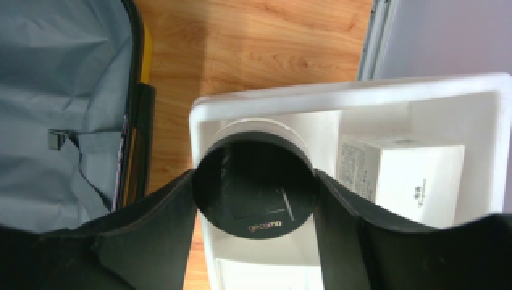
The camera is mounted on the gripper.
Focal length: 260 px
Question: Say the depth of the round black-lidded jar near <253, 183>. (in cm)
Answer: 12.5 cm

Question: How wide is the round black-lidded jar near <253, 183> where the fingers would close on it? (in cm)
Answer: 6.1 cm

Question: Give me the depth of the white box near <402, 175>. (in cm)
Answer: 15.1 cm

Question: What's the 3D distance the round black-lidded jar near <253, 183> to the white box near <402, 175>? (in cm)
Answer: 9.1 cm

